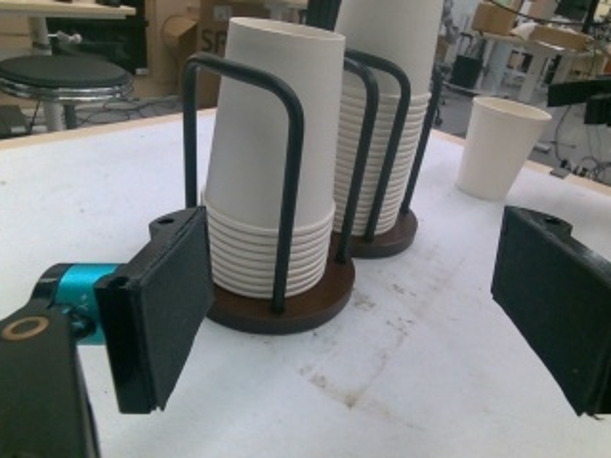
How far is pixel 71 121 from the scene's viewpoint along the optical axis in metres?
1.158

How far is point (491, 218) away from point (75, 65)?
3.866ft

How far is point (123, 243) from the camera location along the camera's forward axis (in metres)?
0.273

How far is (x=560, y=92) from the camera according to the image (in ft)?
1.310

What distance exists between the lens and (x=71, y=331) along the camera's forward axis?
2.52 inches

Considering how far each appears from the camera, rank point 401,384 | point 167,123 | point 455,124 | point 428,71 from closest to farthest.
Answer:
point 401,384, point 428,71, point 167,123, point 455,124

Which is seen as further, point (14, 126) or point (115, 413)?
point (14, 126)

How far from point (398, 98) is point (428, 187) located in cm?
20.5

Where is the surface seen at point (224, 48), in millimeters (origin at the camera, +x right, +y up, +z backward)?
(-484, 1084, -2497)

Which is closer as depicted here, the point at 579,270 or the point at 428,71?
the point at 579,270

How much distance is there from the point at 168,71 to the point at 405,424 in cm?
292.2

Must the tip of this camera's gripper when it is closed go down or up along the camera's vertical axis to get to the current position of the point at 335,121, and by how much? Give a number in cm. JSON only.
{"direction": "up", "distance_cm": 6.0}

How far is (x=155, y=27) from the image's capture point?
255.2 centimetres

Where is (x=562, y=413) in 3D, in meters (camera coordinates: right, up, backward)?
(0.129, -0.092, -0.202)

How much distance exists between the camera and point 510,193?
0.453 meters

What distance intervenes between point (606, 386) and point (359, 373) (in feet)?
0.472

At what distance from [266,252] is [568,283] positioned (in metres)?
0.150

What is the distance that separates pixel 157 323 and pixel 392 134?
0.207 metres

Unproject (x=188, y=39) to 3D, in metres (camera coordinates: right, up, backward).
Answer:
(-0.687, 1.117, -2.447)

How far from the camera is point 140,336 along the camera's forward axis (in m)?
0.073

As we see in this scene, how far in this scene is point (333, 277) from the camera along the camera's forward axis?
0.831 ft

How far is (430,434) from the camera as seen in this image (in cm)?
18.2

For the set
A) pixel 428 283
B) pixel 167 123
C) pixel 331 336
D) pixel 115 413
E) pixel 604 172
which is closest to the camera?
pixel 115 413

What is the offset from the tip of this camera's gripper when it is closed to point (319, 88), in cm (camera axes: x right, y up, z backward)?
(-0.6, 7.0, -7.2)

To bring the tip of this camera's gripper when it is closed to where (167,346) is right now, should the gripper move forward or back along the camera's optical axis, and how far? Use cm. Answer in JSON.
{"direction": "back", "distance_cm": 3.1}

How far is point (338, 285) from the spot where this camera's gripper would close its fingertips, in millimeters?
138

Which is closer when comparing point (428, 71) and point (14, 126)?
point (428, 71)
